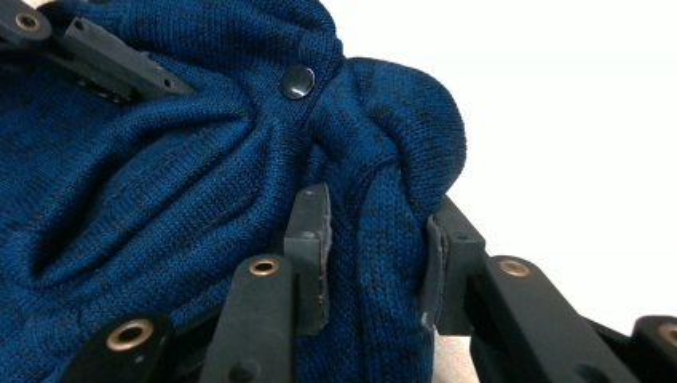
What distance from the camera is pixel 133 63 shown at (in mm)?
88

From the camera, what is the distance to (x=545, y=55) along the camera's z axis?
151mm

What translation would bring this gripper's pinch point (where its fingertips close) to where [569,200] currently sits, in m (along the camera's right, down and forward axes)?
(0.078, -0.003, 0.017)

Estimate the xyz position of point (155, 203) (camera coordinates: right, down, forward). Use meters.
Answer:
(-0.047, 0.003, 0.090)

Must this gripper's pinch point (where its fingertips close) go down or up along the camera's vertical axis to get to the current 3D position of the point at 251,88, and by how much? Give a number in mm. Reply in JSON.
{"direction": "up", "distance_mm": 37}

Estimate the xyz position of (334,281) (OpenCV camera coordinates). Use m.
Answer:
(-0.001, 0.023, 0.087)

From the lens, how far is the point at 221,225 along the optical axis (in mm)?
91

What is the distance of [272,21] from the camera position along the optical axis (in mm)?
94

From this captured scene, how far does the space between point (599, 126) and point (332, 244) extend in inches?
4.85

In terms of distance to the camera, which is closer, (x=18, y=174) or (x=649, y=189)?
(x=18, y=174)

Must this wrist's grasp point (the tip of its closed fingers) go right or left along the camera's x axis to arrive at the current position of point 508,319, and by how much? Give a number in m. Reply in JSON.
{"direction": "right", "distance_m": 0.019}

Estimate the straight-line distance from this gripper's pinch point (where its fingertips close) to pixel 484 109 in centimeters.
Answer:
7.4

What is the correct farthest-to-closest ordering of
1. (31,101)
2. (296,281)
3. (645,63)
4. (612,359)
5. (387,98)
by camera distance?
(645,63) → (31,101) → (387,98) → (296,281) → (612,359)

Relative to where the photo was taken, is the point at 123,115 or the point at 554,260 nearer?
the point at 123,115

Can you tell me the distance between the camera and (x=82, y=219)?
0.096 m

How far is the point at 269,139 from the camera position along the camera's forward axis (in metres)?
0.096

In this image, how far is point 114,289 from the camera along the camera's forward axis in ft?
0.285

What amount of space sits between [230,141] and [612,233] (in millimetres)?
135

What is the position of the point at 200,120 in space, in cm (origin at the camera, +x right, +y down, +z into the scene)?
(-3.8, -2.0, 9.6)

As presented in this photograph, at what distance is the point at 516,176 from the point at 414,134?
0.073 m

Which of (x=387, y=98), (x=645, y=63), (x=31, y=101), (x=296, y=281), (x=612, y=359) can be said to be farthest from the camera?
(x=645, y=63)

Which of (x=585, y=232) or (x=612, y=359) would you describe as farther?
(x=585, y=232)

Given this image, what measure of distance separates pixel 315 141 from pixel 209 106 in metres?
0.030

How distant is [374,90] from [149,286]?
7.6 centimetres

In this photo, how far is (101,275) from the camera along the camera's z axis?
8.9 centimetres

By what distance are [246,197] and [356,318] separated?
0.139ft

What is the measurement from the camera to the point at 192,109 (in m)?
0.095
